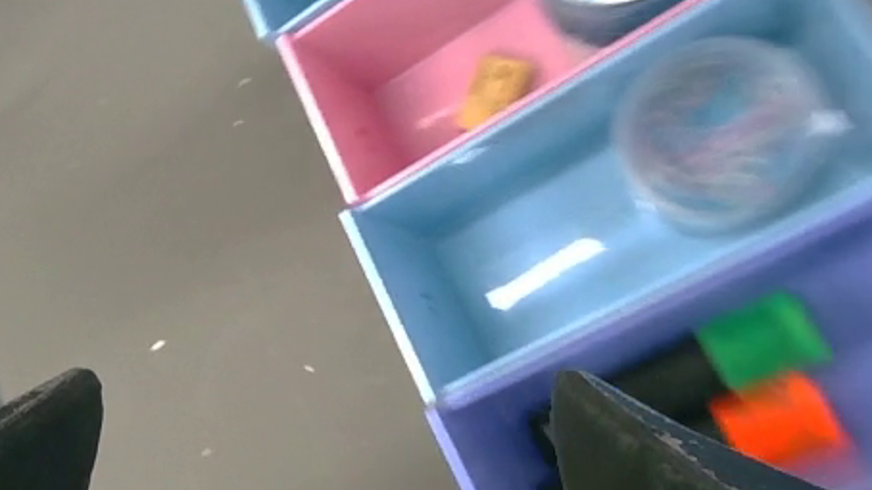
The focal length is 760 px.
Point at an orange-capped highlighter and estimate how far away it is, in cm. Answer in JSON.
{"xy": [780, 421], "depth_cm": 26.2}
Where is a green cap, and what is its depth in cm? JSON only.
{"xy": [759, 341], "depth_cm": 26.3}
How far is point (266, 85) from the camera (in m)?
0.380
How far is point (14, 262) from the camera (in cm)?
44.6
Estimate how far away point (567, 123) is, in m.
0.276
